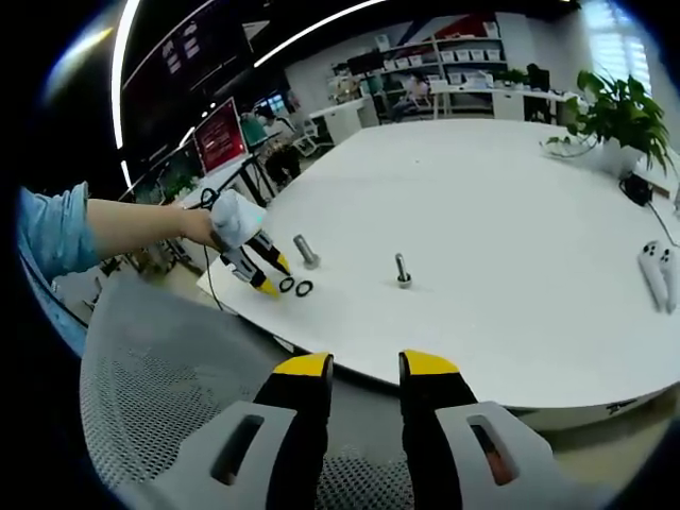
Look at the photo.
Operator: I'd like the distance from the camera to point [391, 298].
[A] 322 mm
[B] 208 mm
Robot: A
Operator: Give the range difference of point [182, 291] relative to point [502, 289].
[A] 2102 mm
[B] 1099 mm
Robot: A
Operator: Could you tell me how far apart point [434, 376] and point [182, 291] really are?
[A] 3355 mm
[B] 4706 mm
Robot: A
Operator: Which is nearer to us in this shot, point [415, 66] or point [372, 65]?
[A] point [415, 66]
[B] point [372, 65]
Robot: B
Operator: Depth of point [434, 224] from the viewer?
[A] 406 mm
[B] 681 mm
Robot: A
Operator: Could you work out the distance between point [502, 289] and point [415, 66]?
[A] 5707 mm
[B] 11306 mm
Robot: A
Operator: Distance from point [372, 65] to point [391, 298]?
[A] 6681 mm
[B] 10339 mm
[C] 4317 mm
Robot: C
